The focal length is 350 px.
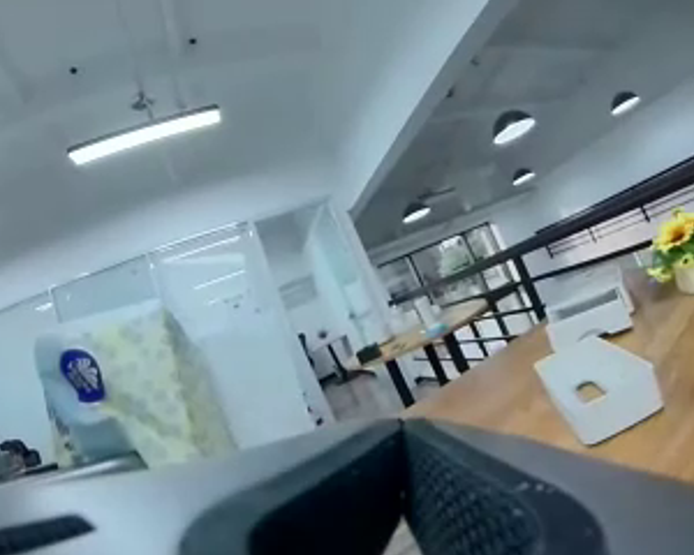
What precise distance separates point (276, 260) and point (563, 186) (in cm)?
646.8

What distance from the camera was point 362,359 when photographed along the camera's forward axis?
6.277 feet

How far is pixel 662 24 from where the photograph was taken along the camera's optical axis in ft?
11.295

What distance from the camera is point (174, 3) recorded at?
2246 millimetres

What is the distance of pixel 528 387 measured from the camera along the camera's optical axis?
25.30 inches

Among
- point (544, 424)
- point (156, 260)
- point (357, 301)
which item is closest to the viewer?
point (544, 424)

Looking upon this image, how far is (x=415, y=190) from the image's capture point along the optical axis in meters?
6.363

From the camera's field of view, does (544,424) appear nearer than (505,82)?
Yes

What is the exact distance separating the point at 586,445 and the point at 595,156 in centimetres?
789.2

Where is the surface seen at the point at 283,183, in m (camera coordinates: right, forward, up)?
(-0.735, 3.880, 1.050)

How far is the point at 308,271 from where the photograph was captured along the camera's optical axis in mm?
4633

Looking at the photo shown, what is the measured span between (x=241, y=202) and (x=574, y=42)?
534.9 centimetres

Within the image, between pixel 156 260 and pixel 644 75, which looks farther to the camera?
pixel 644 75

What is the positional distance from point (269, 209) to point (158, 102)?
5.201 feet

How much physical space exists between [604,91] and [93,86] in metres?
7.679

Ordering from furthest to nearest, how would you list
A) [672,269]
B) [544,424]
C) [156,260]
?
1. [156,260]
2. [672,269]
3. [544,424]

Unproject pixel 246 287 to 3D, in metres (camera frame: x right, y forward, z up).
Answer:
(-1.038, 3.603, -0.113)

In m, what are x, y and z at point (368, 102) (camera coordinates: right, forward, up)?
(0.163, 2.823, 1.521)

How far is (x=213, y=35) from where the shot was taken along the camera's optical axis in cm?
268.1

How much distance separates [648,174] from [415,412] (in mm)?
7373

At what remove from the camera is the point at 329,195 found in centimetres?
396.2

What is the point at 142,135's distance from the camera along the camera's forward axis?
94.69 inches

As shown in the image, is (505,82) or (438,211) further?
(438,211)
